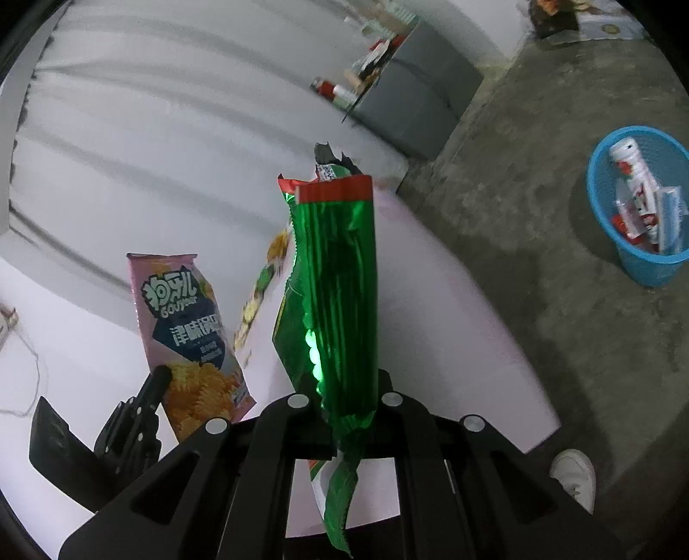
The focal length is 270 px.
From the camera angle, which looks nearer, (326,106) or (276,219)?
(326,106)

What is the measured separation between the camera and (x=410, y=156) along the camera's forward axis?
1055 millimetres

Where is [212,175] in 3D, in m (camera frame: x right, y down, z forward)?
(-0.541, -0.449, 0.932)

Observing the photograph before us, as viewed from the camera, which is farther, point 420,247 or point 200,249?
point 200,249

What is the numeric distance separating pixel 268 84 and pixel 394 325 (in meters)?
1.071

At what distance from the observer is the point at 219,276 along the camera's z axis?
1159mm

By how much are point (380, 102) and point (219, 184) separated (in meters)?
0.714

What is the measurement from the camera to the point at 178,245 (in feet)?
3.374

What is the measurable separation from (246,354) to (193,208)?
747 mm

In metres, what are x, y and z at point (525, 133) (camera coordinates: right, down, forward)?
(0.577, -0.480, 0.595)

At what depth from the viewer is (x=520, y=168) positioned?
602 millimetres

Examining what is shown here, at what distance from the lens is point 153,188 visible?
0.870 m

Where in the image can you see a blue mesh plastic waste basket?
[637, 254]

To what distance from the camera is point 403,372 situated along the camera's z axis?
0.165 metres

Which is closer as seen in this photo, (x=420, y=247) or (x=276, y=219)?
(x=420, y=247)

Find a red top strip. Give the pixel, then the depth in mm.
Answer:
[335, 190], 61 mm

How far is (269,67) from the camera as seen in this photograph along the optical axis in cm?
82.0

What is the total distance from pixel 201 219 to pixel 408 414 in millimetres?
1175

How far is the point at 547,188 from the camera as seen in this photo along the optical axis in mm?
514
